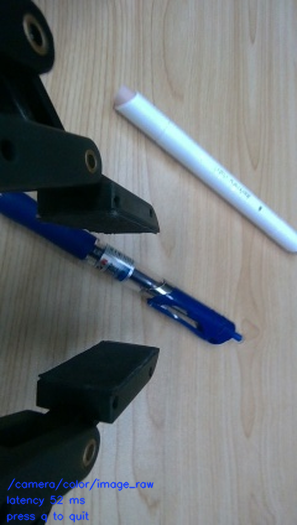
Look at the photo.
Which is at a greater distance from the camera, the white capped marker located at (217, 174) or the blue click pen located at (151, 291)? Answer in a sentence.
That would be the white capped marker.

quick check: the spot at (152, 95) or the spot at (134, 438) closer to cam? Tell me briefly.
The spot at (134, 438), by the look of it.

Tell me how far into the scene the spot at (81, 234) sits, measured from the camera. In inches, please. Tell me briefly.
Maybe 4.3 in.

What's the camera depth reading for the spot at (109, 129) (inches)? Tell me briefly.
About 5.2 in from the camera.

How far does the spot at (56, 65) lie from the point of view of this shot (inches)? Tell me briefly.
Looks like 4.9 in.

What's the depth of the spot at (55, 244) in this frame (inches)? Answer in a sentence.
Its depth is about 4.4 in.

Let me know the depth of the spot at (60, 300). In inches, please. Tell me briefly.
Somewhere near 4.5 in.

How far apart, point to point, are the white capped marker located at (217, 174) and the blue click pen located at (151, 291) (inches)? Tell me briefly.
~3.0 in

